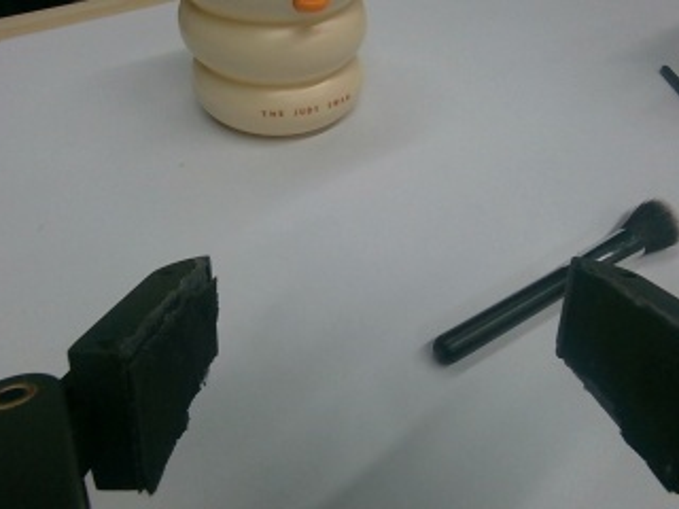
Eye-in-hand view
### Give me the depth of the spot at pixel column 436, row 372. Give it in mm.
181 mm

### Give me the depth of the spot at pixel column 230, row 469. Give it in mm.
155 mm

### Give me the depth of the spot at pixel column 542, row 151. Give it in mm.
277 mm

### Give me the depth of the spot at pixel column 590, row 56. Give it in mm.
362 mm

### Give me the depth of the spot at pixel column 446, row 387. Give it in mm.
177 mm

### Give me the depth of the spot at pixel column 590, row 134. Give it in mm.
290 mm

